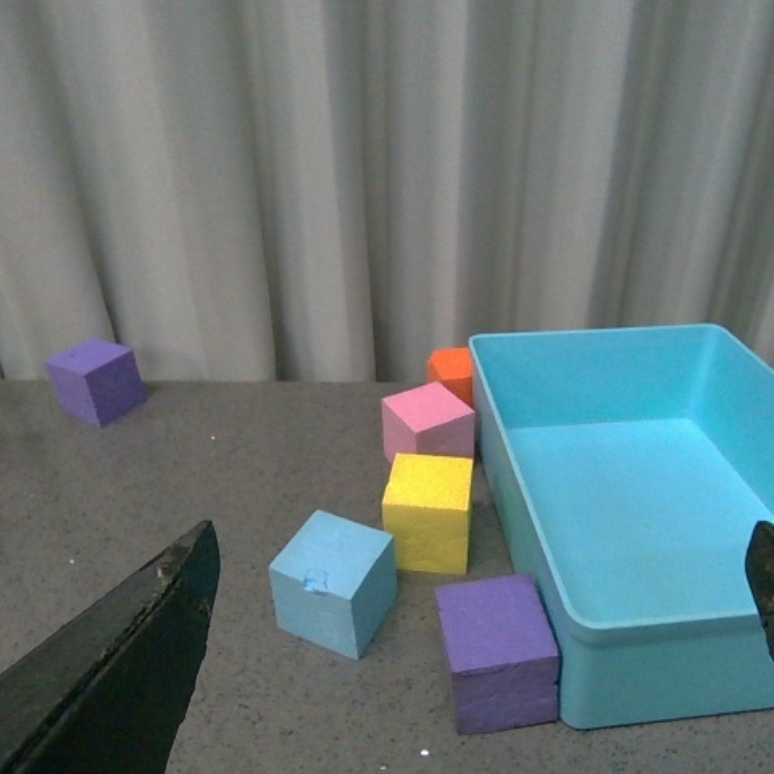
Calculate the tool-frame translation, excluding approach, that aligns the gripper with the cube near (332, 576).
It's 2.4 inches left and 8.8 inches down in the gripper's frame.

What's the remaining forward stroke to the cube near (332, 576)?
8.2 inches.

